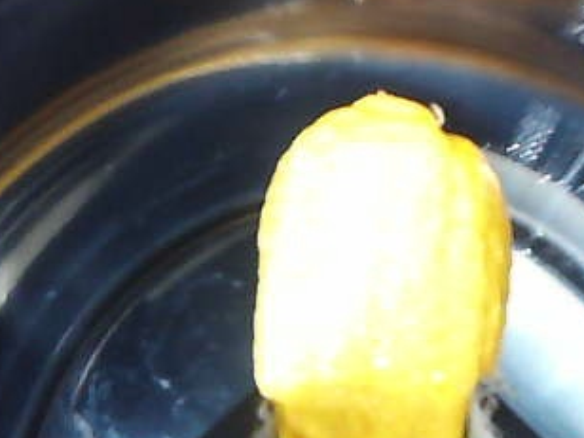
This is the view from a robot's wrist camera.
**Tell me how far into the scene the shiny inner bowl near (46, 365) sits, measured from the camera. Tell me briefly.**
About 166 millimeters.

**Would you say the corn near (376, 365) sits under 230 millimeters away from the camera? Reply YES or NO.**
YES.

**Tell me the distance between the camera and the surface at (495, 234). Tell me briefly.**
128 millimeters or so.

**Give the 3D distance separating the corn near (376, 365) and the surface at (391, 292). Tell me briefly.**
About 10 millimeters.

